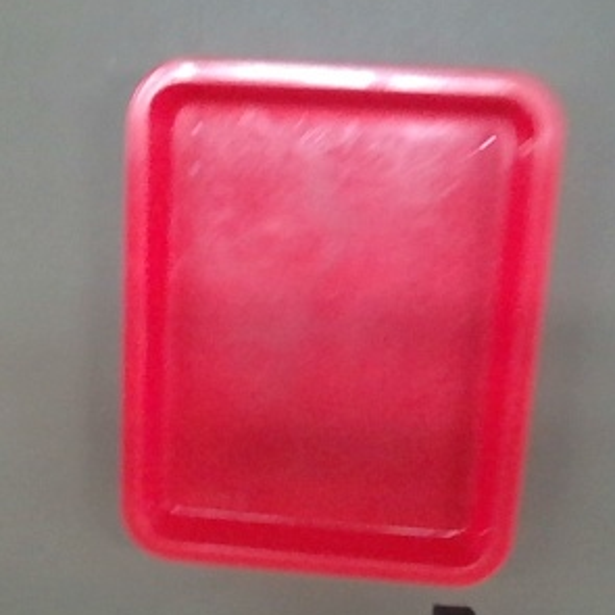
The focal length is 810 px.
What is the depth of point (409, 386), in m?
0.548
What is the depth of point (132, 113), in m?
0.502
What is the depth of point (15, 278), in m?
0.565
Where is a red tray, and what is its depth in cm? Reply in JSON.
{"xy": [340, 232], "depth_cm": 53.2}
